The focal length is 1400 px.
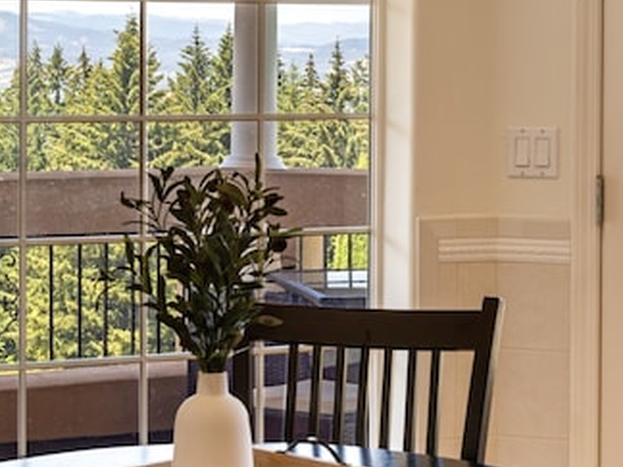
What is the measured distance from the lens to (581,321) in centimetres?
347

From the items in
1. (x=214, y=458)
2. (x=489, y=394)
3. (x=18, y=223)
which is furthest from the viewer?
(x=18, y=223)

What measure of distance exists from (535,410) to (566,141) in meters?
0.68

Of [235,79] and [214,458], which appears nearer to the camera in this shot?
[214,458]

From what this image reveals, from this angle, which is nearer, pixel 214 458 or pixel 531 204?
pixel 214 458

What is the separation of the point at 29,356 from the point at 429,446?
1191mm

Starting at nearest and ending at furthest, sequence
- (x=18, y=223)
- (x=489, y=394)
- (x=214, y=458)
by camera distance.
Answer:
(x=214, y=458), (x=489, y=394), (x=18, y=223)

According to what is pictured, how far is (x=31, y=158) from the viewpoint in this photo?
3352 millimetres

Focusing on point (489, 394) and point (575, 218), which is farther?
point (575, 218)

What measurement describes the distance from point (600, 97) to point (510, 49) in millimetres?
272

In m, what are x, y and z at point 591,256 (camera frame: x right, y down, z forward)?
(0.69, 0.06, 3.46)

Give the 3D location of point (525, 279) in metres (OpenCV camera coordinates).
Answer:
(0.54, 0.12, 3.54)

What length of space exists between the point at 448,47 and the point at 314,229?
58cm

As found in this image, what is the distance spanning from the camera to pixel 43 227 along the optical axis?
3.36 metres

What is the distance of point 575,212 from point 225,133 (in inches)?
35.2

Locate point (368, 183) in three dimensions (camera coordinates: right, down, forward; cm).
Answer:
(15, -13, 369)

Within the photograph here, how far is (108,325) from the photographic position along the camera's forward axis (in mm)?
3428

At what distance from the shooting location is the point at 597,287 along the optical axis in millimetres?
3465

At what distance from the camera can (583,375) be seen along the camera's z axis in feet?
11.4

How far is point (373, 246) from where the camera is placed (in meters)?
3.67

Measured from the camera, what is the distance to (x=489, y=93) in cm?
360

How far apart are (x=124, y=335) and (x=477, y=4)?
48.3 inches

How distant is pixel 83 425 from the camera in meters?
3.41
